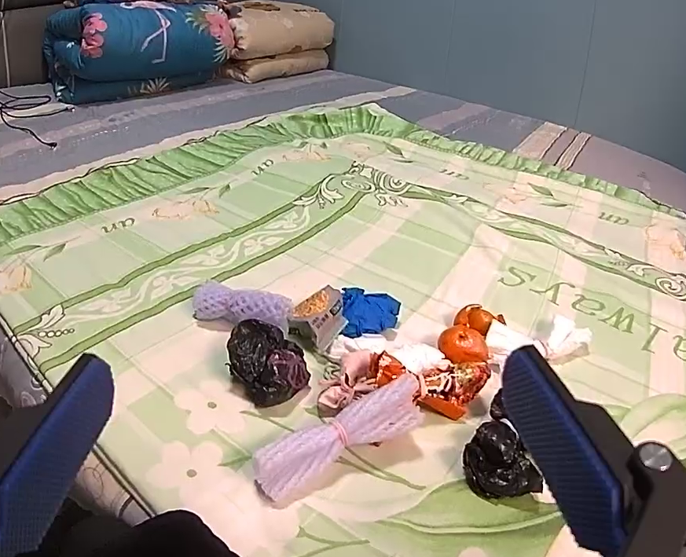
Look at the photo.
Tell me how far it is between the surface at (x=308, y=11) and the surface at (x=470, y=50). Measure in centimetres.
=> roughly 78.6 centimetres
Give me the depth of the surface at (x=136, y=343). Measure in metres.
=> Approximately 0.500 metres.
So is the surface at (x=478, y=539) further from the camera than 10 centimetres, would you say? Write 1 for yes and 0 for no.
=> 1
